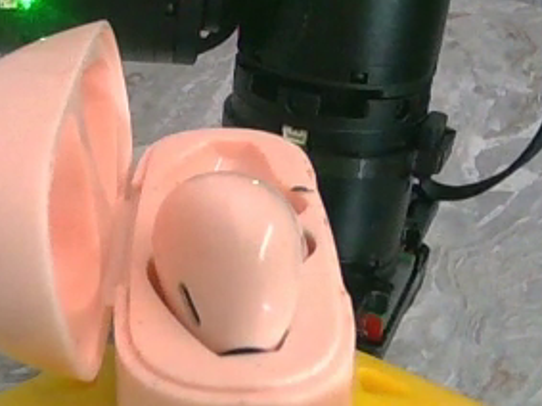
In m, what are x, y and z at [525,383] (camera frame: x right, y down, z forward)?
(0.106, 0.074, 0.331)

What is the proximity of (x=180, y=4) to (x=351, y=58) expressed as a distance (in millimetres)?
45

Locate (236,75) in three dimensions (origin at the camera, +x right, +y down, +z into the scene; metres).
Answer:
(-0.010, -0.036, 0.210)

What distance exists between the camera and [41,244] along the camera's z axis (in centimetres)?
5.8

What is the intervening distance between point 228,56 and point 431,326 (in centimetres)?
23.9

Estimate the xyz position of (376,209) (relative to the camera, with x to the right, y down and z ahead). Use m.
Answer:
(0.029, 0.001, 0.214)

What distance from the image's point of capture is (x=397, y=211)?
0.724 feet

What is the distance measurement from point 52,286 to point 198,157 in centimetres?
2.5

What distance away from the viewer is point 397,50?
190mm

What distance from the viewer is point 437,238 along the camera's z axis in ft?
1.284

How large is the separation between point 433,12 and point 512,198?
0.818ft

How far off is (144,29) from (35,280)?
0.423ft

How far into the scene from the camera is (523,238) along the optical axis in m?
0.397

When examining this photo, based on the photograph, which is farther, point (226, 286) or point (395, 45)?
point (395, 45)

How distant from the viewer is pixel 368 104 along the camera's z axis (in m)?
0.196

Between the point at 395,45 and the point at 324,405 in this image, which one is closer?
the point at 324,405

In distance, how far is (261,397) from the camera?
57 millimetres

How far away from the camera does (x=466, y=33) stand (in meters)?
0.550

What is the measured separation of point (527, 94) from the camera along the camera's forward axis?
0.496 meters

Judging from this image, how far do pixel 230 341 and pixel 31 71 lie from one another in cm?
3.1
